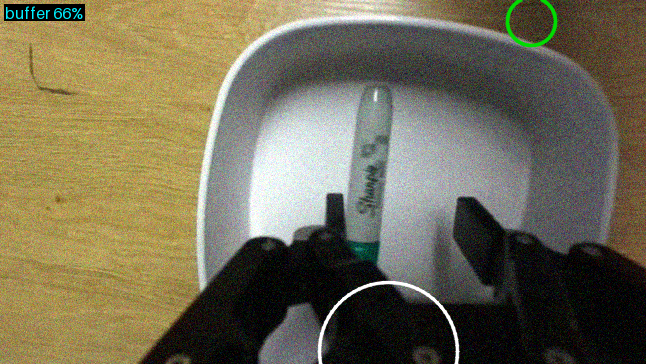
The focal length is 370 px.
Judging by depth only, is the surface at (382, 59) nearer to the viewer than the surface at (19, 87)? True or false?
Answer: True
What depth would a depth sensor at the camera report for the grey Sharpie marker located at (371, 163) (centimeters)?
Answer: It's roughly 20 cm from the lens.
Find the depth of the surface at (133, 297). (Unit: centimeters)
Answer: Close to 25 cm.
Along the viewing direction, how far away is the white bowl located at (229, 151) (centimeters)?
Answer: The camera is 19 cm from the white bowl located at (229, 151).
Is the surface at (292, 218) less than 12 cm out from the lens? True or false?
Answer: False
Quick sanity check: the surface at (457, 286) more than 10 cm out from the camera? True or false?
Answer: True
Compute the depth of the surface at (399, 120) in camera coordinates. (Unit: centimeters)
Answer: 21 cm from the camera.
